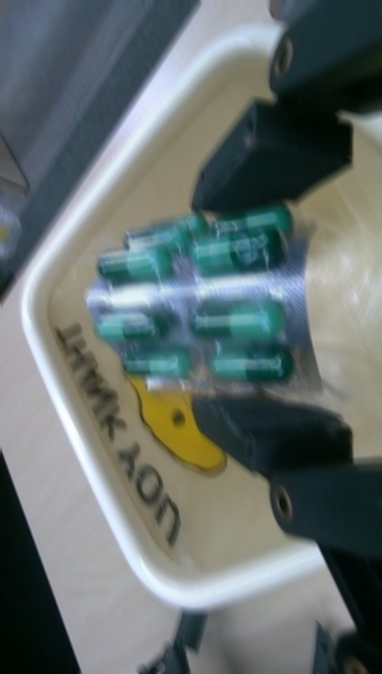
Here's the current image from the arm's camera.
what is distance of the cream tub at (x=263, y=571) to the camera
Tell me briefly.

The depth at the cream tub at (x=263, y=571) is 0.102 m.

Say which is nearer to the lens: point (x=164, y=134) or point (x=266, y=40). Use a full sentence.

From the camera's viewpoint, the closer of point (x=164, y=134) and point (x=266, y=40) is point (x=266, y=40).

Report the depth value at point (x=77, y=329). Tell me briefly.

The distance between the lens and point (x=77, y=329) is 0.184 m.

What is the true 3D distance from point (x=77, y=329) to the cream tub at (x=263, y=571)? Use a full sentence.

The straight-line distance between point (x=77, y=329) and the cream tub at (x=263, y=571) is 0.137 m.

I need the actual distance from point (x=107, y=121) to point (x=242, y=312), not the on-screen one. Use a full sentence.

The direct distance between point (x=107, y=121) and point (x=242, y=312) works out to 1.462 m.

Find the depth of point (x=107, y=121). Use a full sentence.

From the look of it, point (x=107, y=121) is 1.264 m from the camera.

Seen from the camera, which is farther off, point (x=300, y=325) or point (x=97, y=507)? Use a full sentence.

Between point (x=300, y=325) and point (x=97, y=507), the more distant from the lens is point (x=97, y=507).

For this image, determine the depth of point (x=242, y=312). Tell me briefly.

The distance between the lens and point (x=242, y=312) is 0.076 m.

